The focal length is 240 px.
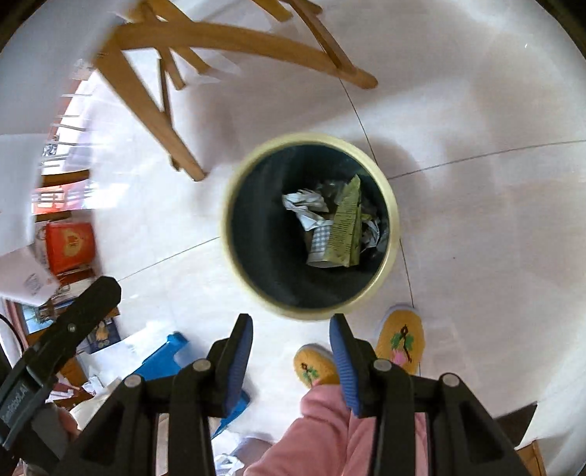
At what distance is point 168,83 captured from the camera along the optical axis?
0.642m

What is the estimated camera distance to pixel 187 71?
0.622m

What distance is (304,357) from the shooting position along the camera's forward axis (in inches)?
21.07

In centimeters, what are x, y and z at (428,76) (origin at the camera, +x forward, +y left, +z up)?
(37.9, -30.3, 37.2)

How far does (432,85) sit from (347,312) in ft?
1.672

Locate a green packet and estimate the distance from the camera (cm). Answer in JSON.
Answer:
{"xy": [346, 224], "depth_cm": 38.6}

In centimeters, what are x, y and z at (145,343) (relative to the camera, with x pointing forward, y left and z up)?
(88.6, 70.5, -48.5)

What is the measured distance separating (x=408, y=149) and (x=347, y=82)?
0.688 feet

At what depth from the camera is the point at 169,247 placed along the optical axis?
2.343 feet

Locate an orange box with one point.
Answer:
(70, 241)

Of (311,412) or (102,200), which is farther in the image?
(102,200)

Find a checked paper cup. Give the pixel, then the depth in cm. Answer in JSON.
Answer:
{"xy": [321, 243], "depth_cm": 43.5}

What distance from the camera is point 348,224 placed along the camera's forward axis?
15.01 inches

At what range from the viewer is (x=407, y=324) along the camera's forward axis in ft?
1.391

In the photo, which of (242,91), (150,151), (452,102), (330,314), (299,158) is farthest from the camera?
(150,151)

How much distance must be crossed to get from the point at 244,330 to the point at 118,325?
137.1cm

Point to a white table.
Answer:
(11, 178)

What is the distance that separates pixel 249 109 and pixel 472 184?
0.558 metres

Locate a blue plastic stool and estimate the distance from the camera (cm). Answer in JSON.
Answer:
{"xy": [166, 360], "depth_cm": 65.3}

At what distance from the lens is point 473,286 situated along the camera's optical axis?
15.73 inches

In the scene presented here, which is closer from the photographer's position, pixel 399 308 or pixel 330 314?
pixel 330 314

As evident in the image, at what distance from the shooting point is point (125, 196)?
806 millimetres
